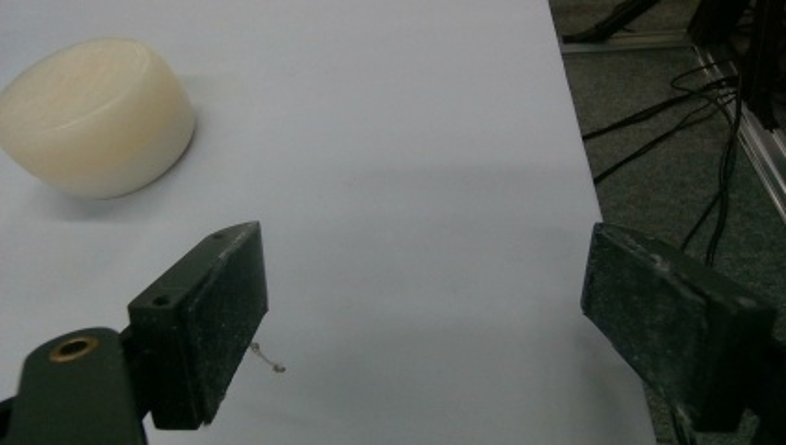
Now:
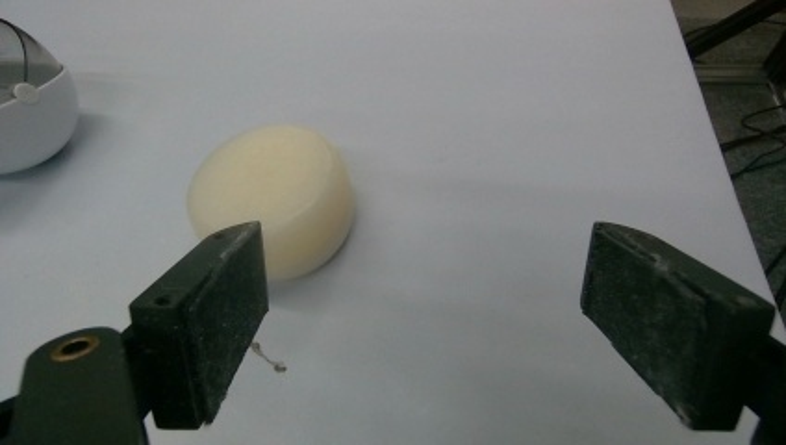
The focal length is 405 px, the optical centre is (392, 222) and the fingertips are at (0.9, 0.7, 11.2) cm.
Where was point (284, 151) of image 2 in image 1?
[100, 59]
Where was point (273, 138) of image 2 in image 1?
[91, 49]
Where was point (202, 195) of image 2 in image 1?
[4, 107]
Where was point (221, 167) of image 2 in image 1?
[30, 80]
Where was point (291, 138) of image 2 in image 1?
[111, 46]
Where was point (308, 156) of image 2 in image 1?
[124, 61]
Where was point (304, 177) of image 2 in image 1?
[116, 79]
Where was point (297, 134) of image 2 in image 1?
[118, 43]
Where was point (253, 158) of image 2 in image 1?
[66, 69]
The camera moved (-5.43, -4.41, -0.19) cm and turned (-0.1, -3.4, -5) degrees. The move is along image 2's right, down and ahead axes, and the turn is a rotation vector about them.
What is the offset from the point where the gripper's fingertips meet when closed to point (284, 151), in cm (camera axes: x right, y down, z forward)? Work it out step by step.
Match in image 1: (100, 59)
Lens distortion: small
Without the rotation = (100, 59) rotated by (0.1, 3.4, 5) degrees = (149, 42)
Disparity in x = 149 - 284 = -135 px
Pixels from centre = 149 - 392 = -243 px
Depth = (focal length × move right - pixels from centre × move ahead) / disparity = (405 × (-5.43) - (-243) × (-0.19)) / (-135) = (-2199.15 - 46.17) / (-135) = -2245.32 / (-135) = 16.6 cm
Right of the camera = (x - centre x) × depth / focal length = (284 - 392) × 16.6 / 405 = -4.4 cm
Down from the camera = (y - centre y) × depth / focal length = (151 - 222) × 16.6 / 405 = -2.9 cm
From the fingertips = (right, down, depth) - fingertips = (-4.4, -2.9, 16.6) - (0.9, 0.7, 11.2) = (-5.3, -3.6, 5.4) cm
Between the fingers? no
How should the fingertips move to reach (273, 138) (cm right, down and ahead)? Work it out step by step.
Match in image 1: (91, 49)
Lens distortion: small
Without the rotation = (91, 49) rotated by (0.1, 3.4, 5) degrees = (142, 31)
Disparity in x = 142 - 273 = -131 px
Pixels from centre = 142 - 392 = -250 px
Depth = (focal length × move right - pixels from centre × move ahead) / disparity = (405 × (-5.43) - (-250) × (-0.19)) / (-131) = (-2199.15 - 47.5) / (-131) = -2246.65 / (-131) = 17.2 cm
Right of the camera = (x - centre x) × depth / focal length = (273 - 392) × 17.2 / 405 = -5.1 cm
Down from the camera = (y - centre y) × depth / focal length = (138 - 222) × 17.2 / 405 = -3.6 cm
From the fingertips = (right, down, depth) - fingertips = (-5.1, -3.6, 17.2) - (0.9, 0.7, 11.2) = (-6.0, -4.3, 6.0) cm
Between the fingers? no
